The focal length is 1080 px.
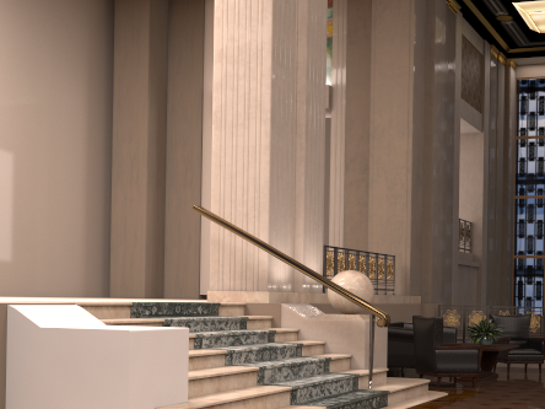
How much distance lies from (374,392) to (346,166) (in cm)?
849

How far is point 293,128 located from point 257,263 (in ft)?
5.63

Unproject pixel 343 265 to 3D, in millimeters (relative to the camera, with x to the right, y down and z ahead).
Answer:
(952, 830, 14562)

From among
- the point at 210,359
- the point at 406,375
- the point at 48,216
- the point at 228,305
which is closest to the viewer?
the point at 210,359

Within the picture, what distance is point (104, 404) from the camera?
22.1 feet

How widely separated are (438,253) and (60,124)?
6.64 meters

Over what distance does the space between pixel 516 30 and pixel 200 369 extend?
50.6ft

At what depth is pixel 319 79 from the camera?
13255 millimetres

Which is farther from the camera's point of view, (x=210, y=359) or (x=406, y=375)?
(x=406, y=375)

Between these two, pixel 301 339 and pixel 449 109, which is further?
pixel 449 109

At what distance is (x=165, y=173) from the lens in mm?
19539

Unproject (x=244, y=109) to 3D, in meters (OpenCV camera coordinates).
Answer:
(-0.30, -1.02, 11.94)

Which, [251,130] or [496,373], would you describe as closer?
[251,130]

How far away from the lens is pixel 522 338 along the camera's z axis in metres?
16.0

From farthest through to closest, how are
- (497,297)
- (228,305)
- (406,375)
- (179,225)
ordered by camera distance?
1. (497,297)
2. (179,225)
3. (406,375)
4. (228,305)

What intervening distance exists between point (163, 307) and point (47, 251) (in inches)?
319

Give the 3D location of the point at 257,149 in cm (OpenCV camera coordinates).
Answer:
(-17, -59, 1184)

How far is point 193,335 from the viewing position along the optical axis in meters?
9.13

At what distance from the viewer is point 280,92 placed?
1208 centimetres

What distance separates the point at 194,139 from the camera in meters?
19.4

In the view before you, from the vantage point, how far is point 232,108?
11994 millimetres

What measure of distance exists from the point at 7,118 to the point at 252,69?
6208 millimetres

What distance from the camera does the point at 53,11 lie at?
59.2 ft
